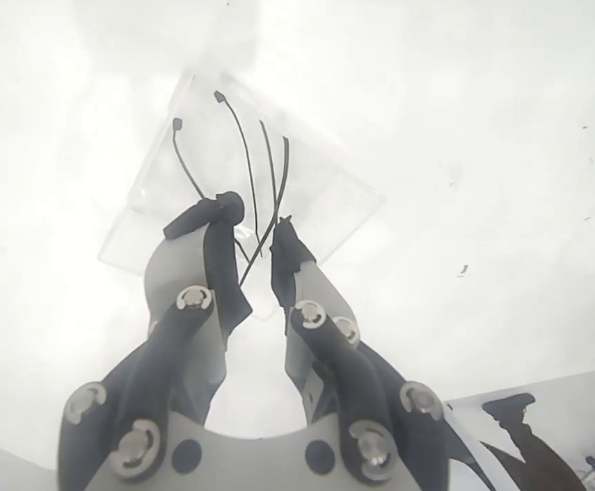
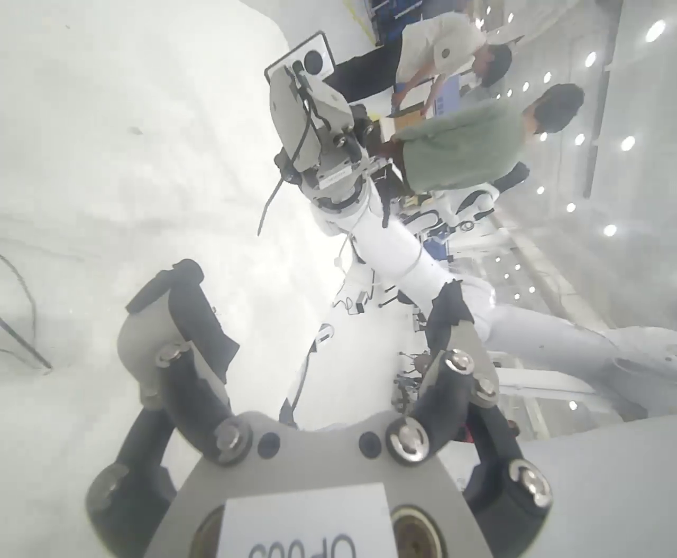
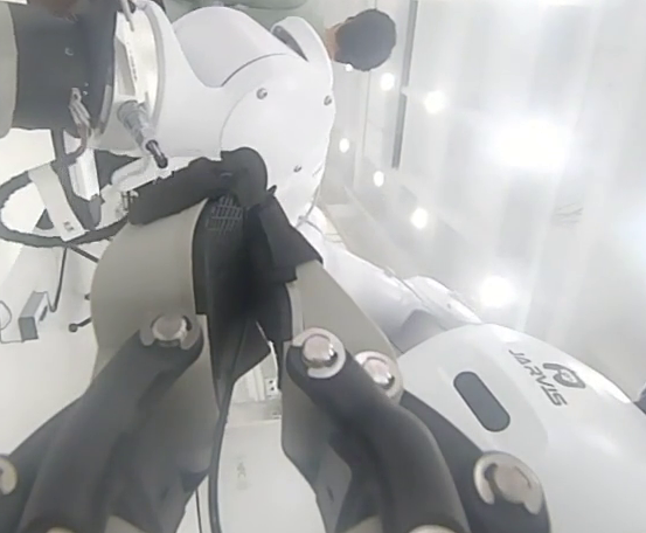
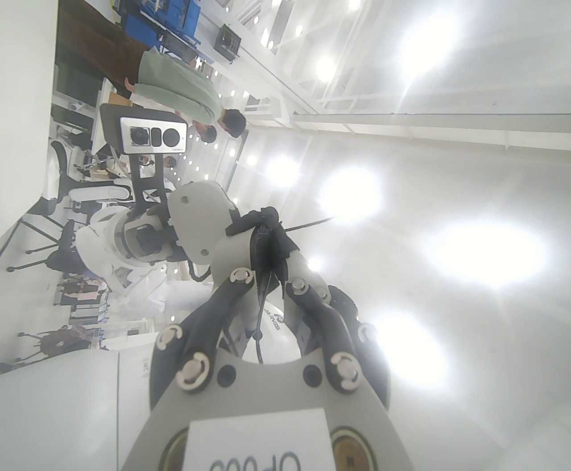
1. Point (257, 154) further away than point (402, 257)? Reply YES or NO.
YES
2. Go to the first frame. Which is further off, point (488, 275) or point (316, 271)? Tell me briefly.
Point (488, 275) lies farther out.
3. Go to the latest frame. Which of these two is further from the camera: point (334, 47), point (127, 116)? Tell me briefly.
Looks like point (334, 47).
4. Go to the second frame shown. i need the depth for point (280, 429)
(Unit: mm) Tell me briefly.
I'd say 62 millimeters.
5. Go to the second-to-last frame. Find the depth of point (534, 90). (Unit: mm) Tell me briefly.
Around 4747 millimeters.
